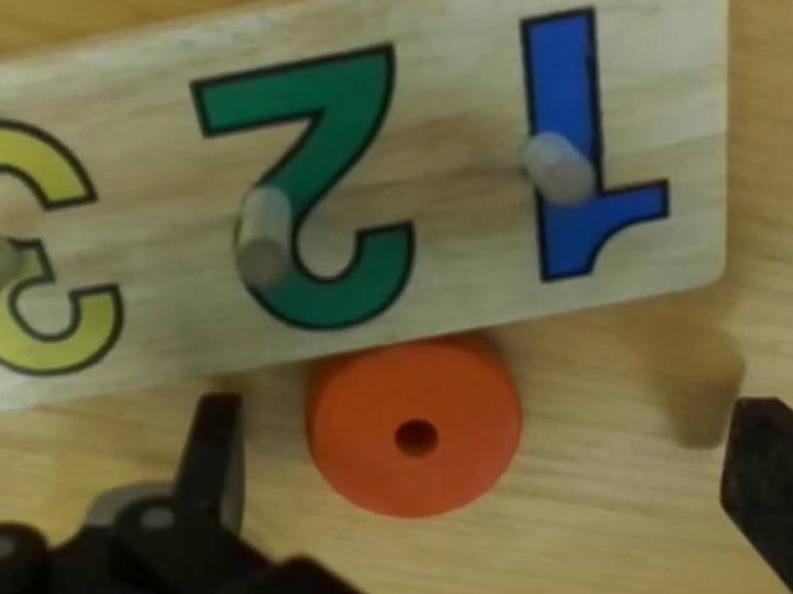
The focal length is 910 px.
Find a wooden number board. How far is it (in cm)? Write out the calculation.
Position in the image: (77, 210)
Opposite edges: (96, 43), (161, 382)
Size in pixels = sqrt((161 - 96)**2 + (382 - 43)**2) = 345 px
Physical size ~ 5.5 cm
Distance = focal length * physical size / size in pixels = 910 * 5.5 / 345 = 14.5 cm
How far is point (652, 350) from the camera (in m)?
0.157
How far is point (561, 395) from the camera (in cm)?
16.1
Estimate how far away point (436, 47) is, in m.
0.126
